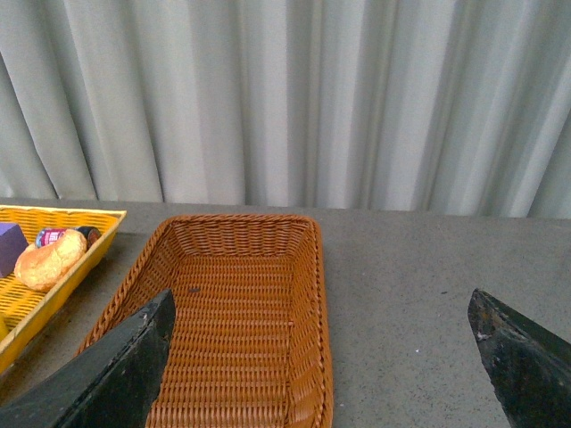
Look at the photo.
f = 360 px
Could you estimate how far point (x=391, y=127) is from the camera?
About 66.0 centimeters
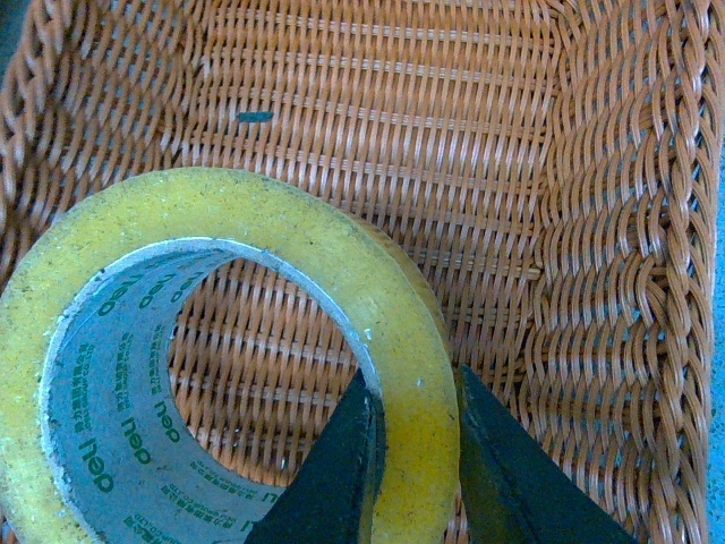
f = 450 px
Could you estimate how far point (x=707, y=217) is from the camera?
About 13.9 centimeters
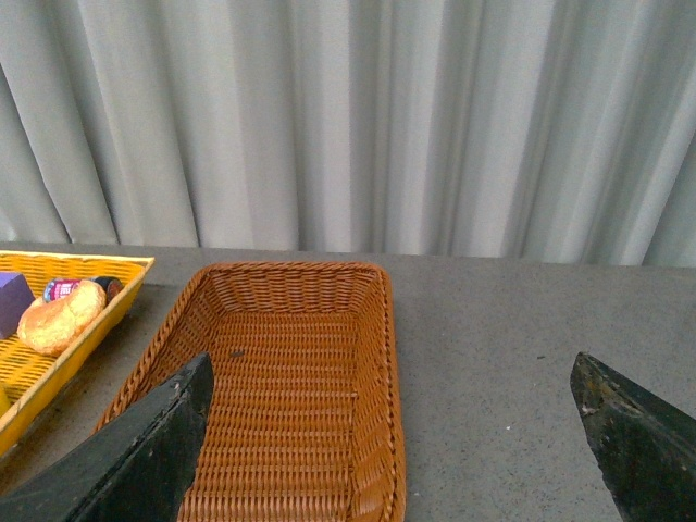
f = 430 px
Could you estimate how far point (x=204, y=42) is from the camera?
About 57.5 centimeters
